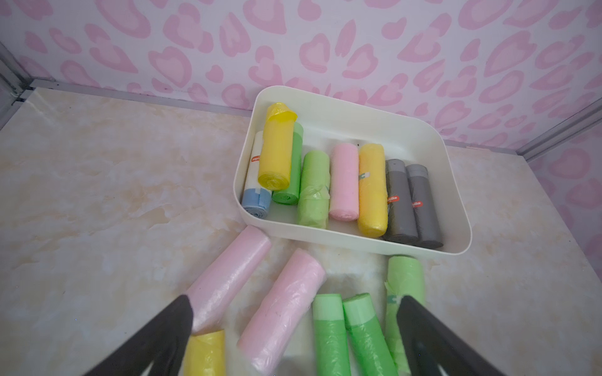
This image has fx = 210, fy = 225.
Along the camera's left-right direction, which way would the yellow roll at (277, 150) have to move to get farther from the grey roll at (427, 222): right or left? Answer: Left
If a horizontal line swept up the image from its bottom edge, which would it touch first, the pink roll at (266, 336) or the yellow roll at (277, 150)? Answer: The pink roll
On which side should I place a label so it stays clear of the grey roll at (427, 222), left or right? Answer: Left
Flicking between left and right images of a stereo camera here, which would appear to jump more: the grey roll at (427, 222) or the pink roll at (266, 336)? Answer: The pink roll
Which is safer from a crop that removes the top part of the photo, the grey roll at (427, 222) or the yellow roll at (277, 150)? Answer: The grey roll
